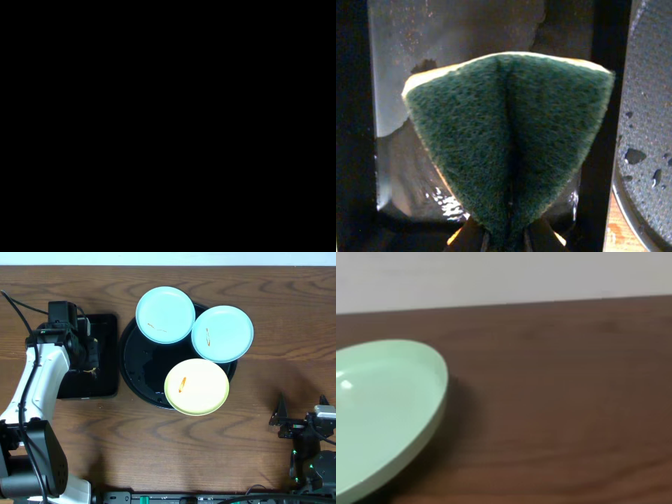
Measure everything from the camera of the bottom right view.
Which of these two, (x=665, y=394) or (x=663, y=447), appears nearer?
(x=663, y=447)

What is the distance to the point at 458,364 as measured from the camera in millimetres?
503

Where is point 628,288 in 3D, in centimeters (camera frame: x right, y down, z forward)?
(15.9, -11.4, 60.4)

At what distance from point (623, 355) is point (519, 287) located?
0.183 meters

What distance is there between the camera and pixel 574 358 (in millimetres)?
490

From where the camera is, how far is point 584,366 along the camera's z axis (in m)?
0.476

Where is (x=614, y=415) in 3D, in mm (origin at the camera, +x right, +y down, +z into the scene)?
(94, 31, 402)

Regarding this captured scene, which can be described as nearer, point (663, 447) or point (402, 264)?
point (663, 447)

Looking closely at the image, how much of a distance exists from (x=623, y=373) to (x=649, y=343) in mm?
70

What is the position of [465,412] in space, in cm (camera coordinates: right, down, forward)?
(-3.2, 3.0, 42.8)

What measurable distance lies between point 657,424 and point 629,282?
0.267 meters

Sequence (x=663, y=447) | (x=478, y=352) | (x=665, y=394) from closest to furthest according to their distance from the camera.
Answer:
(x=663, y=447), (x=665, y=394), (x=478, y=352)

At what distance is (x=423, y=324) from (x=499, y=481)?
295mm

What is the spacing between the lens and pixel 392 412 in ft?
1.293

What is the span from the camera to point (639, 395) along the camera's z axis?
1.384 feet

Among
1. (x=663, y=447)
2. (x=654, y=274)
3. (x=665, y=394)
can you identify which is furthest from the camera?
(x=654, y=274)

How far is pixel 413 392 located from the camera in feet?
1.313

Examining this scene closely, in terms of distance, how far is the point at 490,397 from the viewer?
0.445m

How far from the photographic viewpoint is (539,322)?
0.571m

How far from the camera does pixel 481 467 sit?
0.365 metres

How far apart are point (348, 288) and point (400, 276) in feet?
0.220

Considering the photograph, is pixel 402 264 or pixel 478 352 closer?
pixel 478 352

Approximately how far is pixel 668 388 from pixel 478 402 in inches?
6.77
